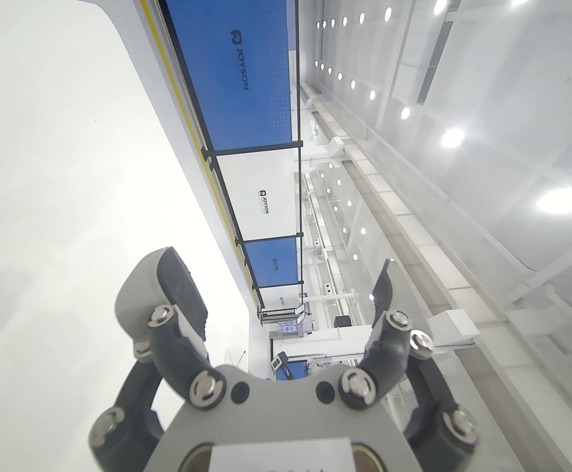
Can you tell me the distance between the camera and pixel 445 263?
2.995m

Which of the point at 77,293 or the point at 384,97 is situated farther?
the point at 384,97

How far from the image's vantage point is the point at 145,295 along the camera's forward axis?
8.3 centimetres

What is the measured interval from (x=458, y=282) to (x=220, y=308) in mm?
3451

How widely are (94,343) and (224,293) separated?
0.492 metres

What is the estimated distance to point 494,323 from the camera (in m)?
2.444

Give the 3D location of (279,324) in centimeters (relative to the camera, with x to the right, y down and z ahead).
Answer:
(-1.8, 151.2, 412.3)

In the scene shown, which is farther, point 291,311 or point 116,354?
point 291,311

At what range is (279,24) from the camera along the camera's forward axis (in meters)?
1.528

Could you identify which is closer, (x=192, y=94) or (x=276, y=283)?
(x=192, y=94)

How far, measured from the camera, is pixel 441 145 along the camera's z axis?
2.740 meters

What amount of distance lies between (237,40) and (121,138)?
2018 mm

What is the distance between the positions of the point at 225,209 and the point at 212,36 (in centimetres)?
152.2

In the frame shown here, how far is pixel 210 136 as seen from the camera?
2096 millimetres

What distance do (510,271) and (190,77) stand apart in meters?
3.844

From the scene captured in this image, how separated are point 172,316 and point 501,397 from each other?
3.840 metres

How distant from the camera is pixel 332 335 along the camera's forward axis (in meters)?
3.830

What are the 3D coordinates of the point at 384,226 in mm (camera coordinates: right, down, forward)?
(2060, -449, 4066)

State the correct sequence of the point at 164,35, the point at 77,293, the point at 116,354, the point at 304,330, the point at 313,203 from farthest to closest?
the point at 313,203, the point at 304,330, the point at 164,35, the point at 116,354, the point at 77,293

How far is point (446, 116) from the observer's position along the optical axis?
8.437 ft

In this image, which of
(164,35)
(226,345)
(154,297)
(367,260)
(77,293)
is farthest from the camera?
(367,260)

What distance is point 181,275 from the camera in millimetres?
105

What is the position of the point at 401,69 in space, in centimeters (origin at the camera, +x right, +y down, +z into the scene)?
(189.8, -283.8, 312.7)
